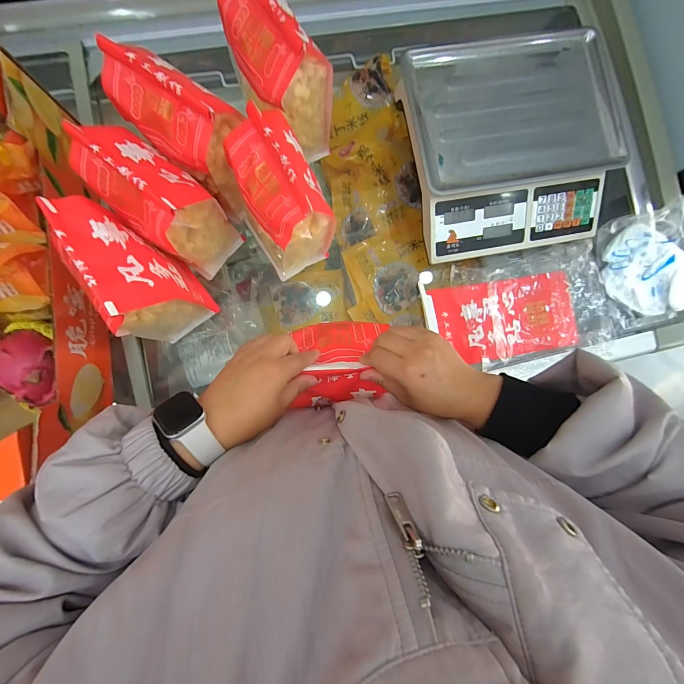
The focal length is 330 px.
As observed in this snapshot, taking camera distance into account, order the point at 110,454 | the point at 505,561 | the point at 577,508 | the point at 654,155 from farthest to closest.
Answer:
the point at 654,155, the point at 110,454, the point at 577,508, the point at 505,561

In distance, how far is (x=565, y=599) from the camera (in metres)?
0.143

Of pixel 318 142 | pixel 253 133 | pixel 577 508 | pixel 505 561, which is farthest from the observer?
pixel 318 142

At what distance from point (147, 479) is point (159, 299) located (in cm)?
22.8

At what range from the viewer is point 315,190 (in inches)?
16.09

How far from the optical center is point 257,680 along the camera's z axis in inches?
5.51

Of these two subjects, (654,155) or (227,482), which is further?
(654,155)

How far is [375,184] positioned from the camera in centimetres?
72.3

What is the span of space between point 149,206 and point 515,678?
0.472 m

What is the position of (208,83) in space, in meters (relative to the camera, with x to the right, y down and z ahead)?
(-0.270, -0.524, 0.678)

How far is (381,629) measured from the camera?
133mm

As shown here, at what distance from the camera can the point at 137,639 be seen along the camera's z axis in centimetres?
16.2

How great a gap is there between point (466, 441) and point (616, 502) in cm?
12.6

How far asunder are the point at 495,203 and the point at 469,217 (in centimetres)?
4.9

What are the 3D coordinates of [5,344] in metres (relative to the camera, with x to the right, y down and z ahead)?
(-0.456, 0.003, 0.453)

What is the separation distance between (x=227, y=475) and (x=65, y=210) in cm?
33.8

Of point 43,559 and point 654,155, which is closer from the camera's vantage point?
point 43,559

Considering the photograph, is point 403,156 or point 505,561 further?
point 403,156

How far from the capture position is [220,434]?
286mm

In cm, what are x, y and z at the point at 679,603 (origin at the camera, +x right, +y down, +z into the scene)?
(16.8, 13.0, 16.6)

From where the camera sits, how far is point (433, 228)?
22.00 inches

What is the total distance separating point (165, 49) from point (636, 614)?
89.9 cm

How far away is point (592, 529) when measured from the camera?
0.208 meters
